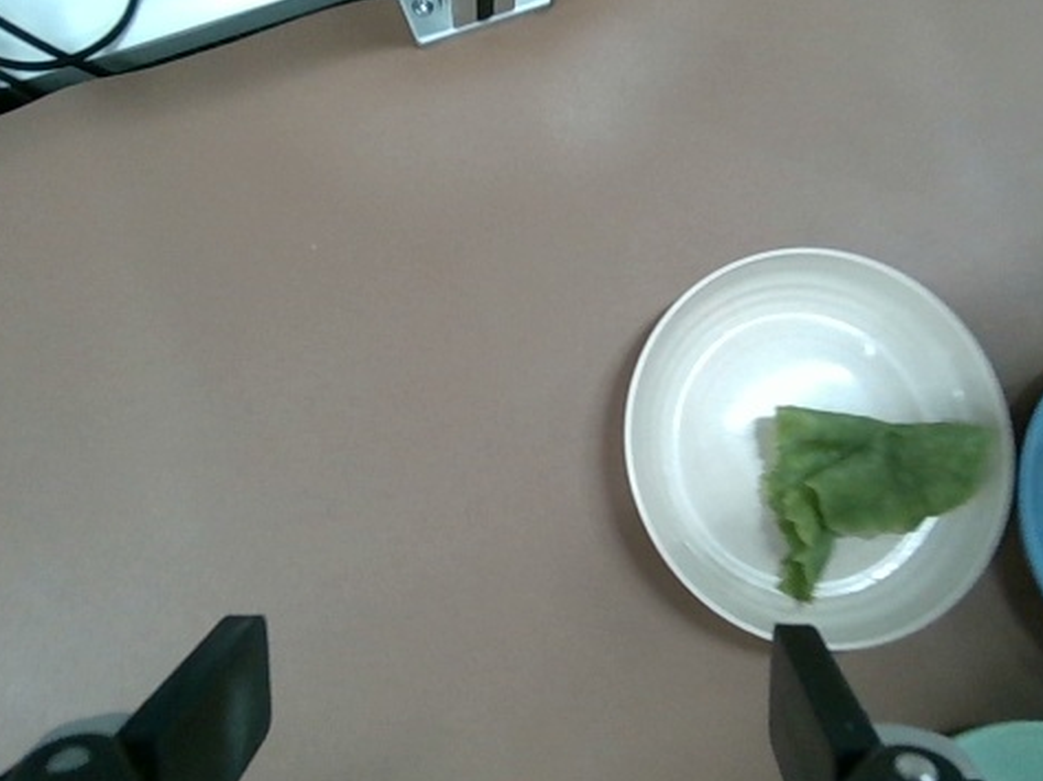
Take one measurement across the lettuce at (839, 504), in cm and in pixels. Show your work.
Real size ≈ 10.0 cm
Edges: (764, 504), (962, 504)
Size in pixels = 962 - 764 = 198 px
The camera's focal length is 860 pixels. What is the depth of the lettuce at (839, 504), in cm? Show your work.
Distance = focal length * real size / size in pixels = 860 * 10.0 / 198 = 43.4 cm
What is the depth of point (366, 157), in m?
0.457
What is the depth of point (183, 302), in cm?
42.9
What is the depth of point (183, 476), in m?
0.410
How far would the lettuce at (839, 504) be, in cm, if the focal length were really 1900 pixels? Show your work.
Distance = focal length * real size / size in pixels = 1900 * 10.0 / 198 = 96.0 cm
